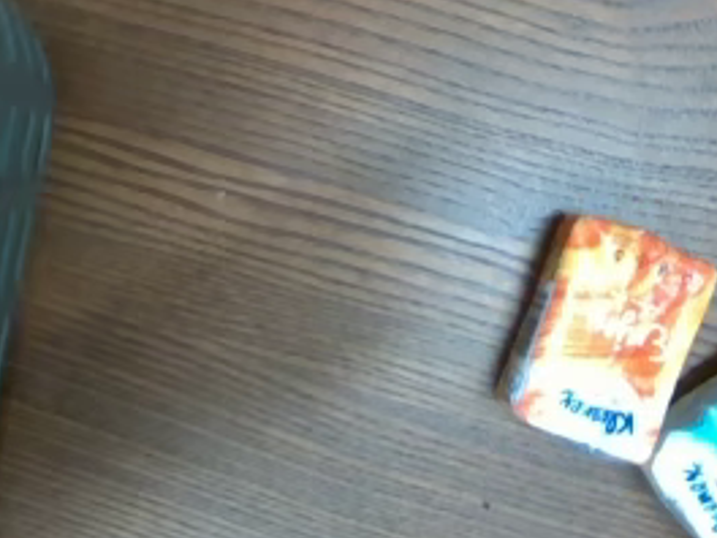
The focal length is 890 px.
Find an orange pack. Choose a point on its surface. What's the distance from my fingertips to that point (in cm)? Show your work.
Where the fingertips would meet: at (307, 476), depth: about 9.5 cm
Orange pack: at (623, 292), depth: about 30.8 cm
Ahead = object depth - fingertip depth = 30.8 - 9.5 = 21.3 cm
Right of the fingertips: about 10.8 cm
Down from the fingertips: about 1.1 cm
Straight-line distance = sqrt(ahead^2 + right^2 + down^2) = sqrt(21.3^2 + 10.8^2 + 1.1^2) = 23.9 cm
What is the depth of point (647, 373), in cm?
30.6
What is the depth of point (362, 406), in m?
0.335
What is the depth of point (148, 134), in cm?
33.9
